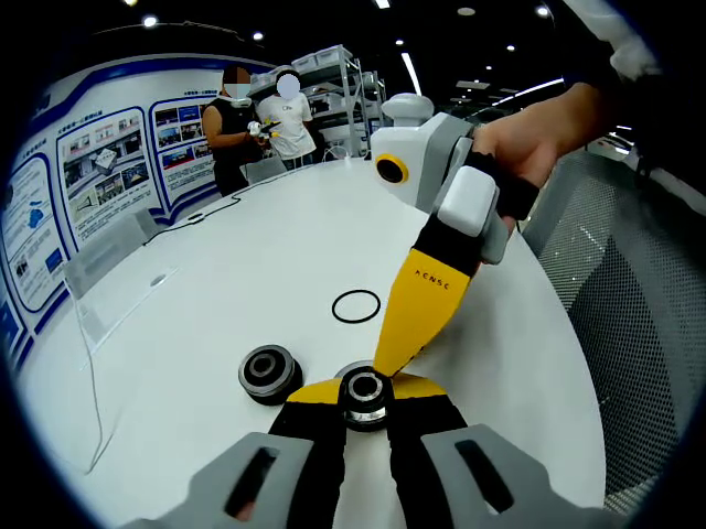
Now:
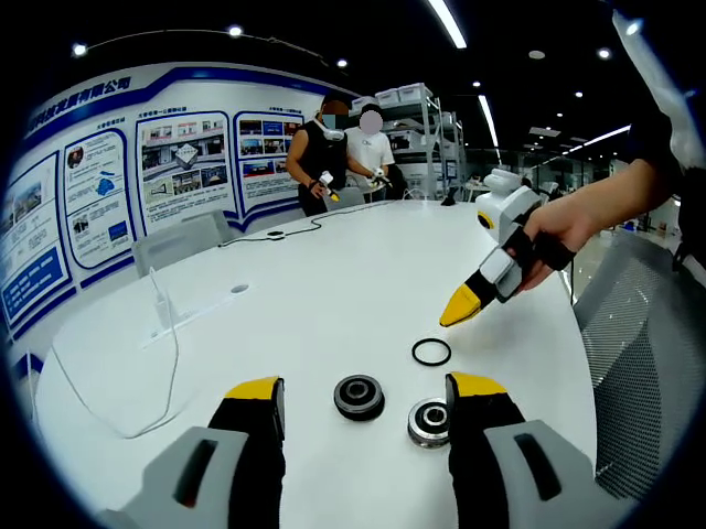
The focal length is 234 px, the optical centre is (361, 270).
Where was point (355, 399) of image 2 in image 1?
[262, 378]
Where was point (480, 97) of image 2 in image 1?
[403, 55]
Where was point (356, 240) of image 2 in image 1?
[274, 205]
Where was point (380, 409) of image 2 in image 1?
[296, 384]
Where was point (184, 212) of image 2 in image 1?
[111, 220]
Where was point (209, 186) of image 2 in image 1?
[131, 187]
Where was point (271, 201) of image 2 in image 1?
[195, 188]
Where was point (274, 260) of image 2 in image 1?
[192, 243]
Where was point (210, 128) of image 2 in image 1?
[126, 126]
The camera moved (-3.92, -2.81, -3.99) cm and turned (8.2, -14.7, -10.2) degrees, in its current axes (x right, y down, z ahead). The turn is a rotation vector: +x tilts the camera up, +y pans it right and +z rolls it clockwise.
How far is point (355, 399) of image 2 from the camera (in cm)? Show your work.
In image 1: (262, 378)
Lens distortion: too large to triangulate
Depth ≈ 17.3 cm
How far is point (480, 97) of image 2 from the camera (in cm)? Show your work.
In image 1: (403, 55)
Lens distortion: too large to triangulate
Depth ≈ 305.6 cm
